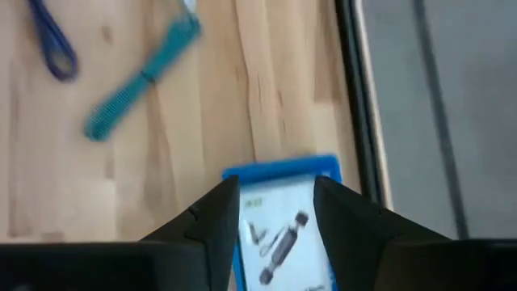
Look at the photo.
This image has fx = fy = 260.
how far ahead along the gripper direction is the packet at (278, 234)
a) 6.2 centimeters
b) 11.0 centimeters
b
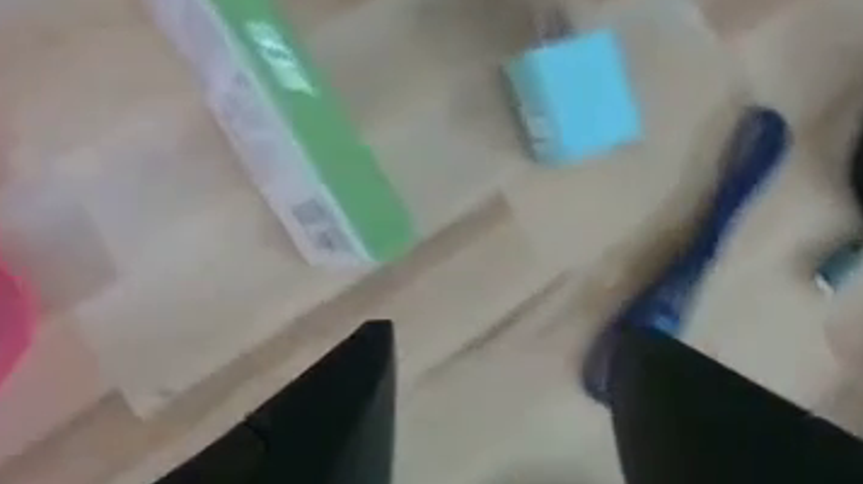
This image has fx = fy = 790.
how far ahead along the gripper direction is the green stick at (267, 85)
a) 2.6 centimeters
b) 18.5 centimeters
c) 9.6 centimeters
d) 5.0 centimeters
c
